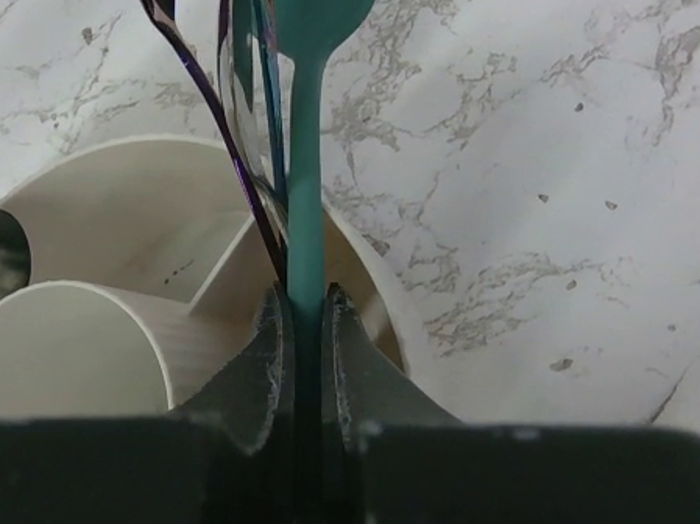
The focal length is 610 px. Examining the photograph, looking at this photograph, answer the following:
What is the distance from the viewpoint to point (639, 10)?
0.23 metres

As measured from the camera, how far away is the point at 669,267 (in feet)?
0.69

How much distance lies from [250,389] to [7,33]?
31.6cm

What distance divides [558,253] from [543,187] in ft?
0.08

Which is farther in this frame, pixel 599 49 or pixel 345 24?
pixel 599 49

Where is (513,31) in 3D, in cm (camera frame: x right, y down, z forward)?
(6.5, -9.2, 24.1)

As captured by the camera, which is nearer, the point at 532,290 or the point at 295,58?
the point at 295,58

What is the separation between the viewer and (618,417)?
0.682ft

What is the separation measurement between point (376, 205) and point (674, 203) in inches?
4.16

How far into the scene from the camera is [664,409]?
20.5 centimetres

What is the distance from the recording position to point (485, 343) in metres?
0.22

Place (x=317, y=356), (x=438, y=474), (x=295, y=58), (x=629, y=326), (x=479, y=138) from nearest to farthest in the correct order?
(x=438, y=474), (x=317, y=356), (x=295, y=58), (x=629, y=326), (x=479, y=138)

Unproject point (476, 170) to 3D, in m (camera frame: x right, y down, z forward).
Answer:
(0.048, -0.035, 0.235)

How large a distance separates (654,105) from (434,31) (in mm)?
89

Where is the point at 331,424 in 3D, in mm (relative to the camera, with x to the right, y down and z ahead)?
(-2, 20, 76)

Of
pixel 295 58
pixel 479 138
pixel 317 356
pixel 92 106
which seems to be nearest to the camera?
pixel 317 356

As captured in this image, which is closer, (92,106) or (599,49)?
(599,49)

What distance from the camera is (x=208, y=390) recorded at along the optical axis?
0.292 ft

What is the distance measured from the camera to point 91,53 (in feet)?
0.97

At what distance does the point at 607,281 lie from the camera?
21.6cm

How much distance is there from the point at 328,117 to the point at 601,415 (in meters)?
0.15

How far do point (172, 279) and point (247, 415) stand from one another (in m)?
0.17

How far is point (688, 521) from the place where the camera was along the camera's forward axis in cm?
3.3
